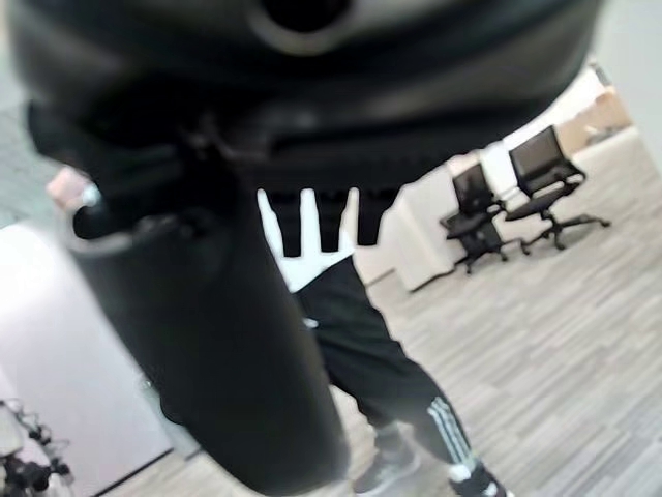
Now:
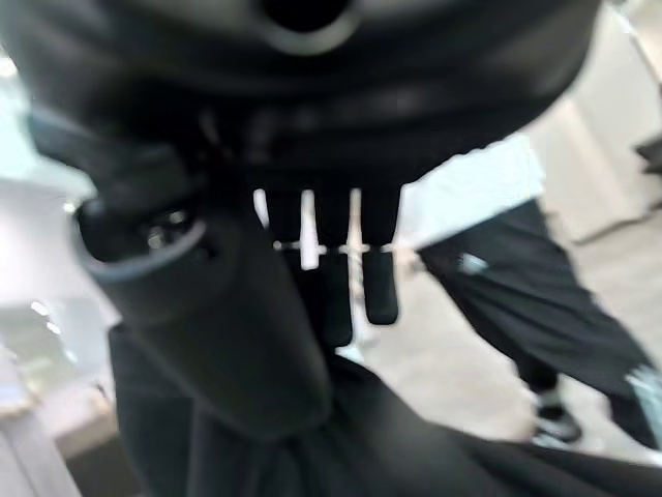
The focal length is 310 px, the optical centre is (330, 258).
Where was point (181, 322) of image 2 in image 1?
on the gripper
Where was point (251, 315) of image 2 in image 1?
on the gripper
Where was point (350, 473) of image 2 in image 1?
out of view
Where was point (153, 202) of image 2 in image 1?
on the gripper
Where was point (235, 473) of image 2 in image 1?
out of view
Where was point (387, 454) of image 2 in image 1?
out of view
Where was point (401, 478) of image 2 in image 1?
out of view
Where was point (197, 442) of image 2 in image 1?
out of view
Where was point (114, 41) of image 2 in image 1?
on the gripper
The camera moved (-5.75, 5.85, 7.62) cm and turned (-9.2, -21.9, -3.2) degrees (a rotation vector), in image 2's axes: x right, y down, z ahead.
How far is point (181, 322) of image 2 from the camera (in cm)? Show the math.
Same point in image 1: it moves with the camera, so can't triangulate
Depth by eye ≈ 6.5 cm
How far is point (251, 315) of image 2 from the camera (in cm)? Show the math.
Same point in image 1: it moves with the camera, so can't triangulate
Depth by eye ≈ 7.0 cm
